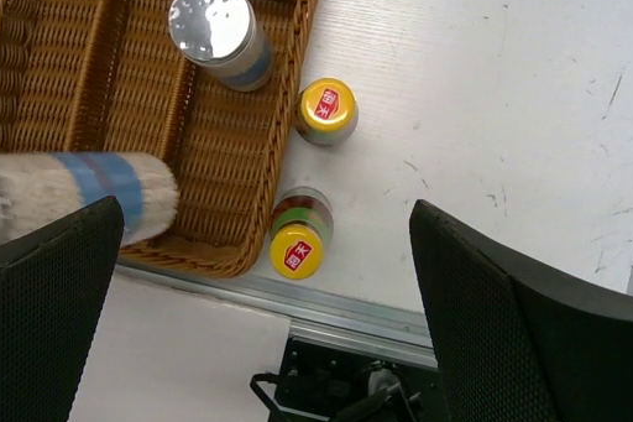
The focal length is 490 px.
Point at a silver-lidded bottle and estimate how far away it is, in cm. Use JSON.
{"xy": [214, 26], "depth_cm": 32.8}
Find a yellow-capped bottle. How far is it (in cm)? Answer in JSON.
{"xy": [327, 118], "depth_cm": 29.4}
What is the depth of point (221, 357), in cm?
48.9
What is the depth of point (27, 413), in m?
0.096
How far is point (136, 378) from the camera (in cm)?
49.6
